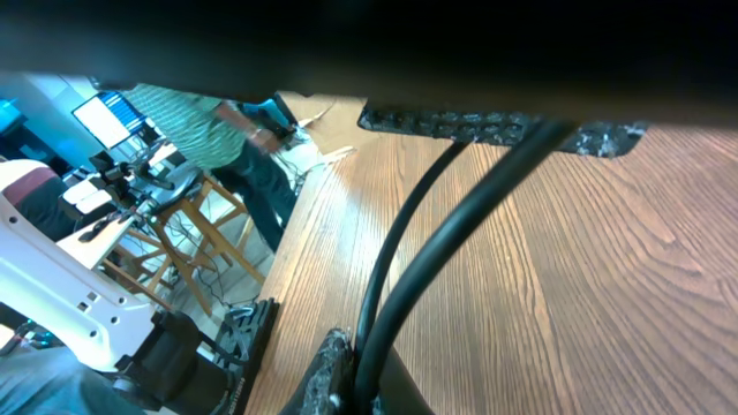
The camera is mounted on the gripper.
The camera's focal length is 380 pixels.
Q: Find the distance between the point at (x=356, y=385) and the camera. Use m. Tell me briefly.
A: 0.068 m.
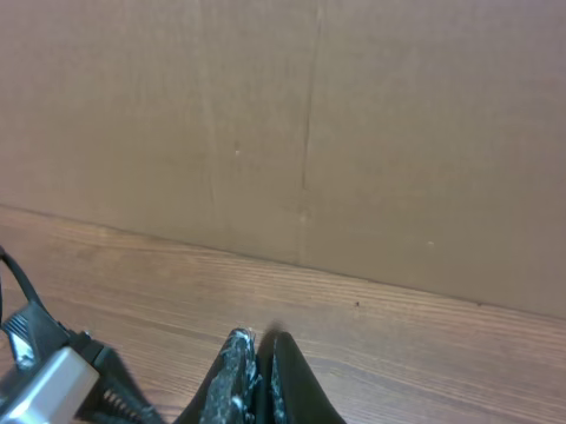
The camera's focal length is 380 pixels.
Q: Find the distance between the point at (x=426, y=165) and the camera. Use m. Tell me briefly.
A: 0.483 m.
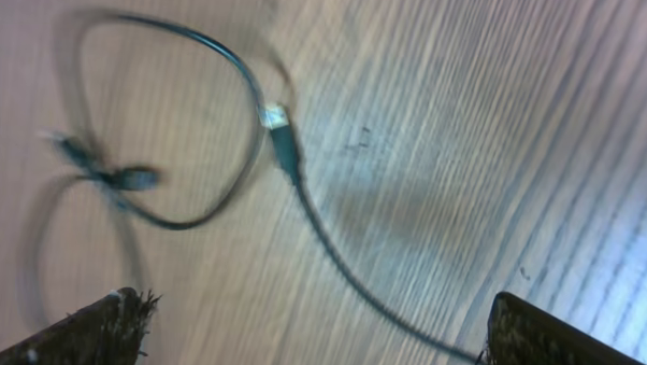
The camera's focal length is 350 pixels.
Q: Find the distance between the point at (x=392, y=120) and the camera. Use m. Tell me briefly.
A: 0.198 m.
